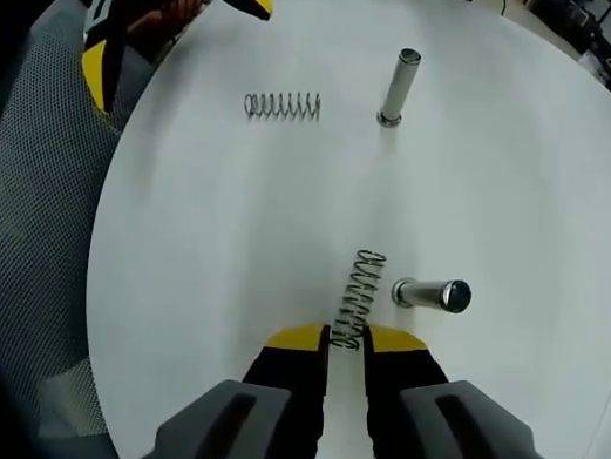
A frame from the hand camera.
Is the gripped spring at (358,299) further back in the scene than the spot at (408,342)? Return JSON.
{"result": true}

Where along the depth axis is the spot at (371,144), counting from the camera (inches)? Return JSON.
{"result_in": 5.8}

How far away from the viewer does the spot at (449,194) sit (inches)? Return JSON.
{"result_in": 5.4}

Work out whether the spot at (377,9) or the spot at (491,186) is the more distant one. Return JSON.
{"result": "spot at (377,9)"}

Not the pixel distance, the real one: how far is the spot at (325,175) from the gripped spring at (358,299) (inches)? Return JSON.
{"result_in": 2.9}

Is the camera more than 9 inches away from the spot at (209,353)? Return JSON.
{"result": false}

